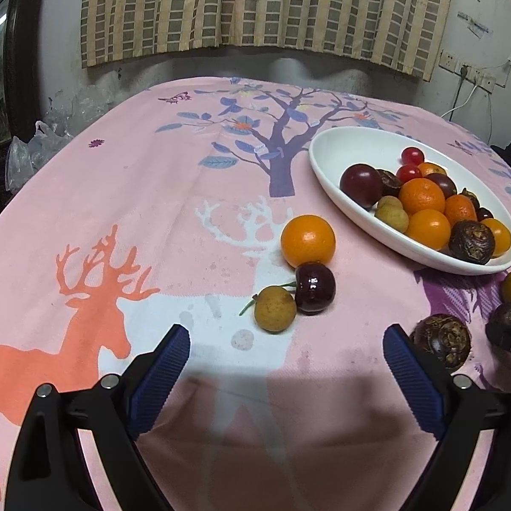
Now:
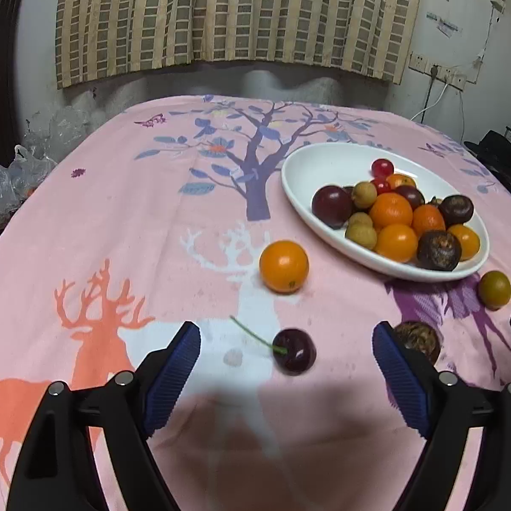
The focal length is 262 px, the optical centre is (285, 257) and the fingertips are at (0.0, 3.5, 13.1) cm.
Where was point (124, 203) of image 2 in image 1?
[140, 172]
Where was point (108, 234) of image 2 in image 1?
[119, 202]
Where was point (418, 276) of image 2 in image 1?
[450, 266]
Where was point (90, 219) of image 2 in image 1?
[103, 187]
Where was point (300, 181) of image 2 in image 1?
[328, 159]
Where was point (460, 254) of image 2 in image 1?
[493, 248]
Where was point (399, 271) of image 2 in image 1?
[431, 258]
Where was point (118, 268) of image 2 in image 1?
[126, 235]
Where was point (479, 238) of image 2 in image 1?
out of view
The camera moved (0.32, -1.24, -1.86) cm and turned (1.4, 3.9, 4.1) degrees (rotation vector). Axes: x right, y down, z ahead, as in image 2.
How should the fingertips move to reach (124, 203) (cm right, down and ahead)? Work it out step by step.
Same point in image 1: (140, 172)
Lens distortion: too large to triangulate
Estimated depth ≈ 24.5 cm
Right of the camera ≈ -17.8 cm
Down from the camera ≈ -6.0 cm
From the fingertips = (right, down, depth) - fingertips = (-17.8, -6.0, 24.5) - (0.0, 3.5, 13.1) = (-17.8, -9.5, 11.4) cm
Between the fingers? no
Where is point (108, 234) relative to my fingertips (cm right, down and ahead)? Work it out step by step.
Same point in image 1: (119, 202)
Lens distortion: too large to triangulate
Estimated depth ≈ 21.2 cm
Right of the camera ≈ -17.3 cm
Down from the camera ≈ -2.3 cm
From the fingertips = (right, down, depth) - fingertips = (-17.3, -2.3, 21.2) - (0.0, 3.5, 13.1) = (-17.3, -5.8, 8.1) cm
Between the fingers? no
